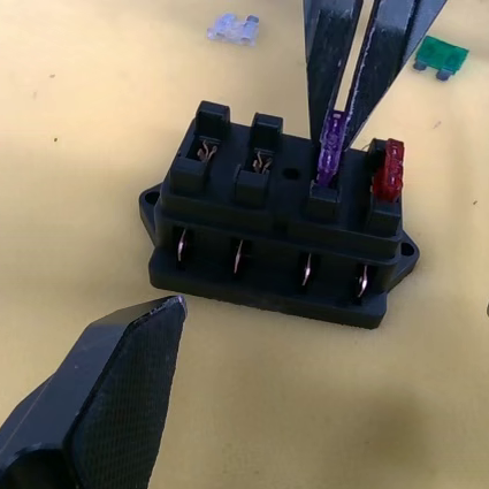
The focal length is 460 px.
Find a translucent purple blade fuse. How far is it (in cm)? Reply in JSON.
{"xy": [335, 125], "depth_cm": 11.9}
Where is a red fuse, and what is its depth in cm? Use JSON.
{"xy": [389, 177], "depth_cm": 11.6}
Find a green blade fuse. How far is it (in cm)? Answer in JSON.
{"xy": [437, 54], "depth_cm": 19.3}
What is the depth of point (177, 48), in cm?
18.8
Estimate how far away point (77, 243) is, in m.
0.14
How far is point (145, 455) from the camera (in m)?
0.08
